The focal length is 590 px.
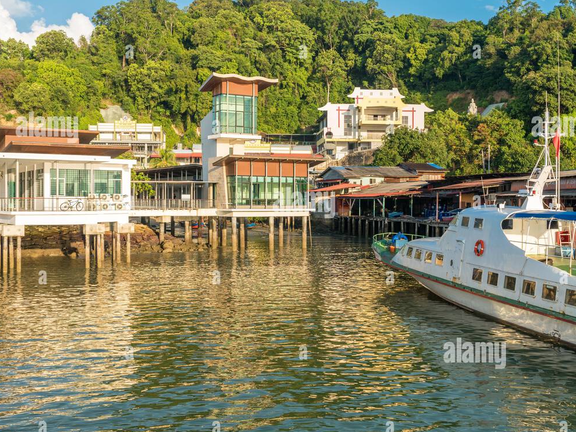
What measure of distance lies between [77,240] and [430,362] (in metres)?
43.9

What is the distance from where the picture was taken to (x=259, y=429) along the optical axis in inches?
635

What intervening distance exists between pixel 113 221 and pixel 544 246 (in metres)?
32.4

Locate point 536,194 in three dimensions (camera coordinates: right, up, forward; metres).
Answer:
(12.54, 1.07, 29.39)

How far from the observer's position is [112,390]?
63.4ft

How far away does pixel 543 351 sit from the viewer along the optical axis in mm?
23249

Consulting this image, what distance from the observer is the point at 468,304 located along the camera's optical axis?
30.2 meters

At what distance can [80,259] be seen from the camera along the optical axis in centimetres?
5232

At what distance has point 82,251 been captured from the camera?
181 ft

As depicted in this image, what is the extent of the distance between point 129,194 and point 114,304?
18571 millimetres

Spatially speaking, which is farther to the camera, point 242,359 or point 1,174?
point 1,174

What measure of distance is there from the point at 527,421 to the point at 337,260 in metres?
37.3

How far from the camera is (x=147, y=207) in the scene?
60165 mm

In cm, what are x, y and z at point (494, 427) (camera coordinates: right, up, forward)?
(579, -593, 1620)

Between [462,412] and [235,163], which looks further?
[235,163]

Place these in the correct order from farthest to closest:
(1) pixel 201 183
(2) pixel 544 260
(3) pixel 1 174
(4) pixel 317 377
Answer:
(1) pixel 201 183 → (3) pixel 1 174 → (2) pixel 544 260 → (4) pixel 317 377

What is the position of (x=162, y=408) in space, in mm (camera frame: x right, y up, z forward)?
(-3793, -5818, 17745)

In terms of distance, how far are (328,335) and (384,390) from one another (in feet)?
24.3

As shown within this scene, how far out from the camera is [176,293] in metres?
36.8

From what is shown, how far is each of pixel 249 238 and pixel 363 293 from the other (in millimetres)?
42650

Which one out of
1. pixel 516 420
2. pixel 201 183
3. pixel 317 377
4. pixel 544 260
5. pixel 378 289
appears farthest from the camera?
pixel 201 183

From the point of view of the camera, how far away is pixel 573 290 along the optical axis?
23012 millimetres
